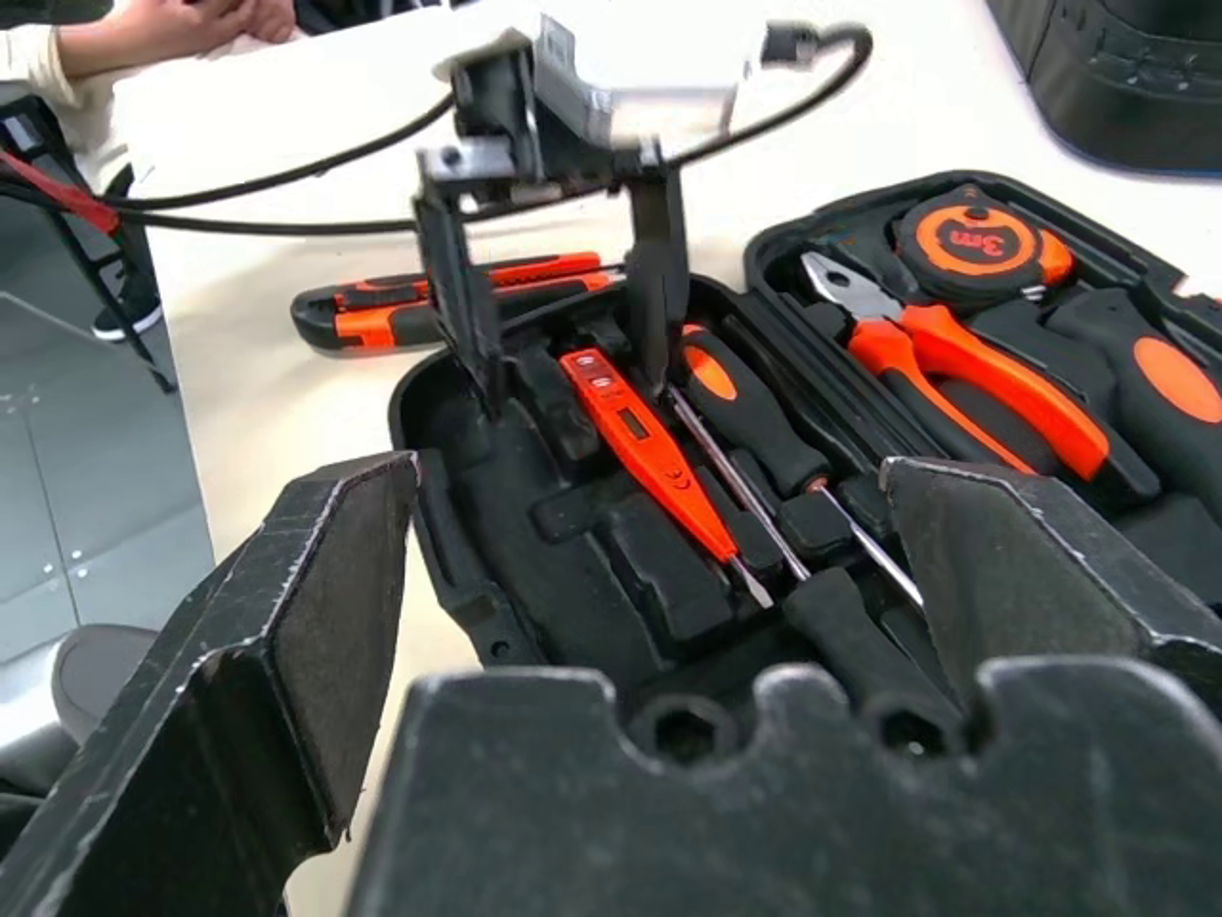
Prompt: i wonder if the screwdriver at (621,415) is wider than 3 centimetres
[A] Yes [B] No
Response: B

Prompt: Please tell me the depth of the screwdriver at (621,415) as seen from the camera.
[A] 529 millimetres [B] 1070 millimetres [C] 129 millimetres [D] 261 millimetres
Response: D

